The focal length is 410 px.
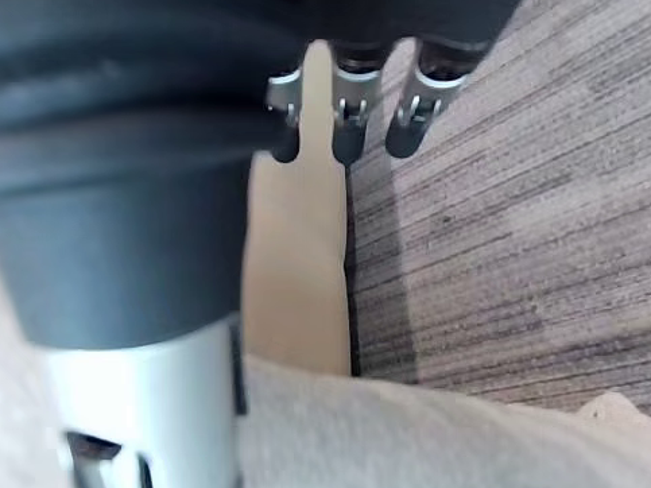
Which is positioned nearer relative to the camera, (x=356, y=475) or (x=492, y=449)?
(x=356, y=475)

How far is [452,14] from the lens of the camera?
79mm

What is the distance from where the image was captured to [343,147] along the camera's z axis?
206 millimetres

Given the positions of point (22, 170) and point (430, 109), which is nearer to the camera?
point (22, 170)

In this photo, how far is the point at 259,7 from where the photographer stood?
0.052 meters

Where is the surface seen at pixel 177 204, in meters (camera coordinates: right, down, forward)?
(-0.019, -0.005, 0.052)

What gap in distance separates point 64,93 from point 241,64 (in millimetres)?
22

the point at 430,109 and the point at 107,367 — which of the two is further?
the point at 430,109

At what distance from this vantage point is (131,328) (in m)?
0.052

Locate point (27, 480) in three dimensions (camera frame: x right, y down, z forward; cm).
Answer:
(-5.6, 4.5, 7.1)

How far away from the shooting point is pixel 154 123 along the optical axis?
4.7 cm

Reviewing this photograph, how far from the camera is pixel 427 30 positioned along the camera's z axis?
8.2cm

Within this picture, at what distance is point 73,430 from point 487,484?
0.114m

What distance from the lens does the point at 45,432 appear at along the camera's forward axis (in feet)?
0.245

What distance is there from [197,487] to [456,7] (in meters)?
0.093

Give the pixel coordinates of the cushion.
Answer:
(442, 475)

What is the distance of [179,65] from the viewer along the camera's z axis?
0.047 m

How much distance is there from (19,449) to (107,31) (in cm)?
7.8
